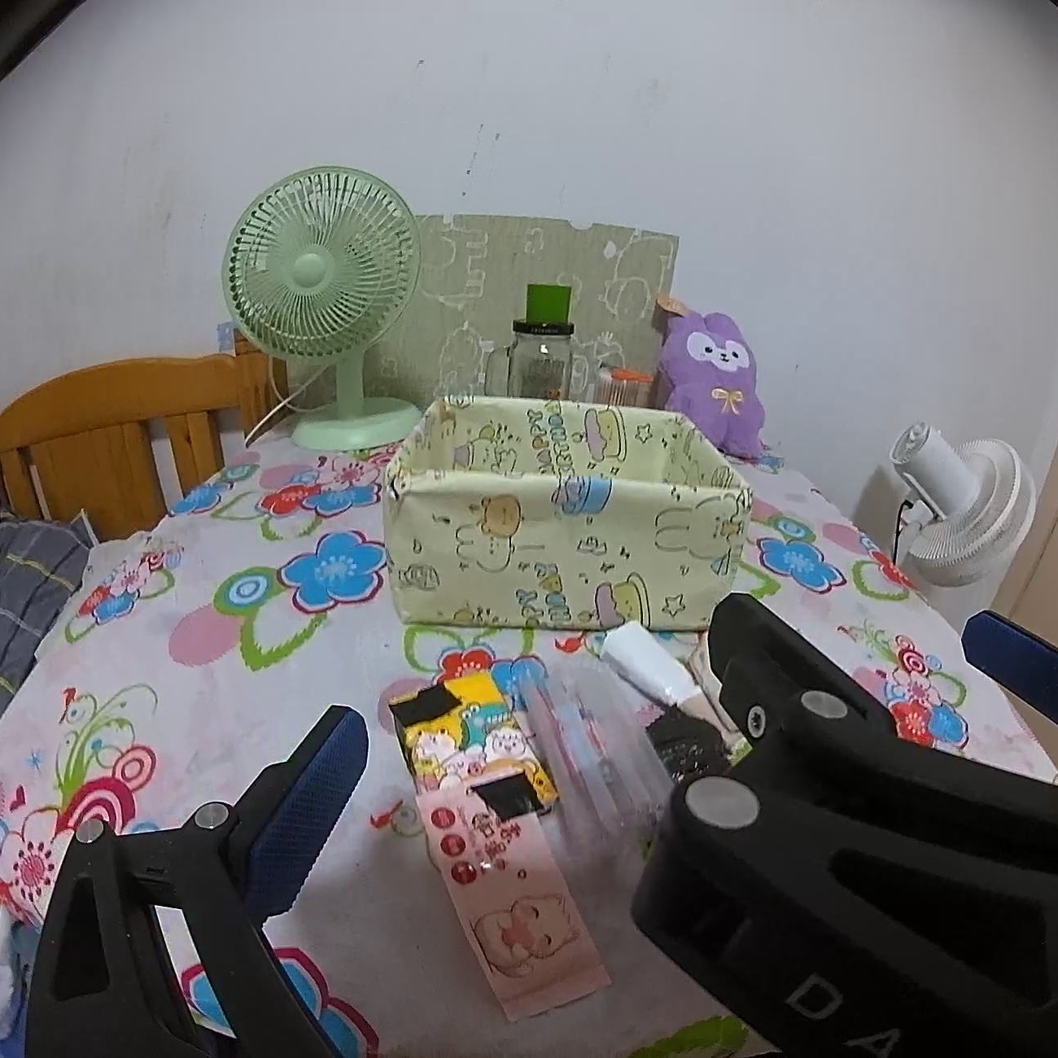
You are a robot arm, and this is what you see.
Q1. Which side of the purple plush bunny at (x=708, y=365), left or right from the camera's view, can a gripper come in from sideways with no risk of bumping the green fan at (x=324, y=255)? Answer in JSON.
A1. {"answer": "right"}

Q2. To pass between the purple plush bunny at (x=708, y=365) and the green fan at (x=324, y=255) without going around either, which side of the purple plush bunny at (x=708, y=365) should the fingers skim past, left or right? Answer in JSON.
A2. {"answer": "left"}

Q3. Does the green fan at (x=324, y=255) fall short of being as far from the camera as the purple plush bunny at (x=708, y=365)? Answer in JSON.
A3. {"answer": "yes"}

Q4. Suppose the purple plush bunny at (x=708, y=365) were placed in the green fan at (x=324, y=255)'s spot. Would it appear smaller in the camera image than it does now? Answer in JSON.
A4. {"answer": "no"}

